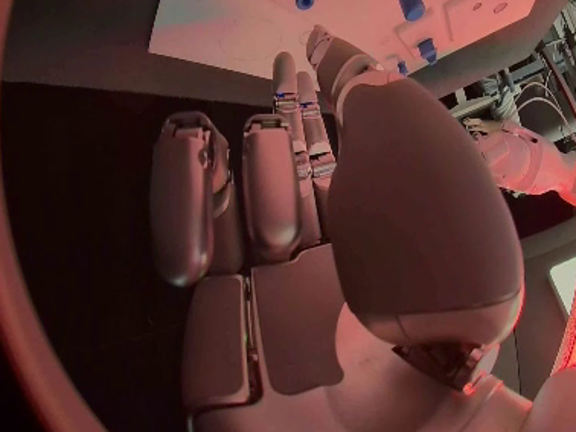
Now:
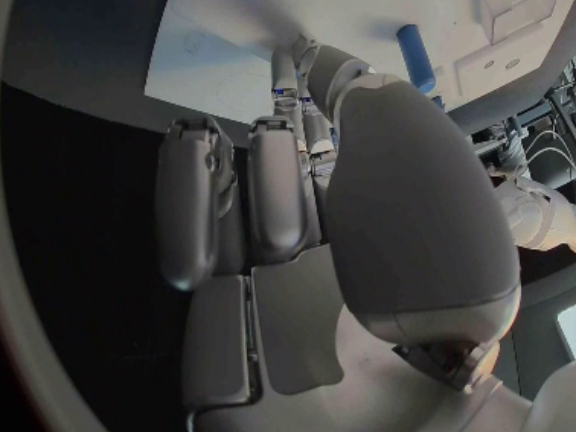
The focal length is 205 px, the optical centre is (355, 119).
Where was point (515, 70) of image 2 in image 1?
[503, 16]
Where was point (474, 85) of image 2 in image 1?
[464, 30]
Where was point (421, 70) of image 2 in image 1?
[411, 0]
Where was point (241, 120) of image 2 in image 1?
[245, 71]
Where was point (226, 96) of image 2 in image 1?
[228, 44]
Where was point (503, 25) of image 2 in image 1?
out of view
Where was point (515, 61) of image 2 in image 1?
[503, 5]
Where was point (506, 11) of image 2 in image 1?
out of view
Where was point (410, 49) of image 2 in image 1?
out of view
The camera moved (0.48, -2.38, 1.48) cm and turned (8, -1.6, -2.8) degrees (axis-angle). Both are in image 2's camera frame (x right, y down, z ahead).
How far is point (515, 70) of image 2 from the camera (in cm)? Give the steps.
Same point in image 1: (503, 16)
Lens distortion: too large to triangulate
Depth by eye ≈ 26.0 cm
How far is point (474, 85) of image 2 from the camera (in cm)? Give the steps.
Same point in image 1: (464, 30)
Lens distortion: too large to triangulate
Depth by eye ≈ 27.0 cm
